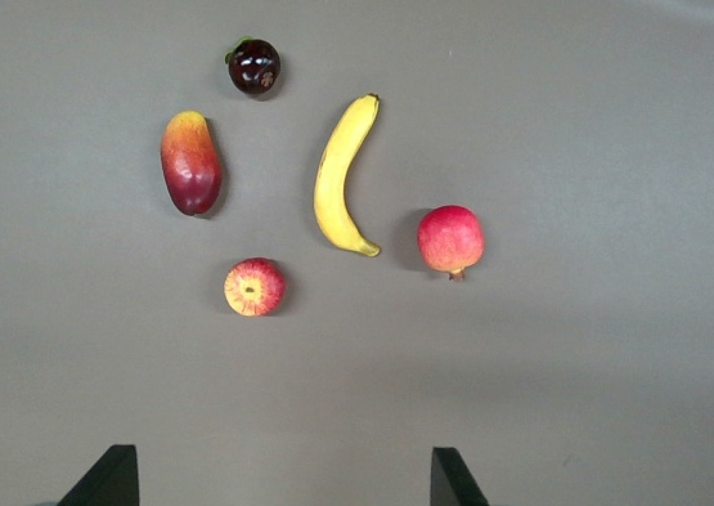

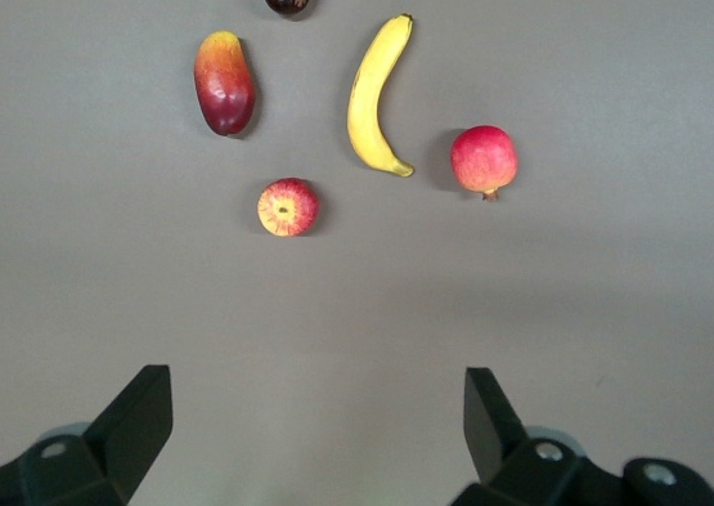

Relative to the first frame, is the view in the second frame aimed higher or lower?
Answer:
Lower
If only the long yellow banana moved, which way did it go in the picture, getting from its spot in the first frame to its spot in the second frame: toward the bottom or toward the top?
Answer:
Toward the top
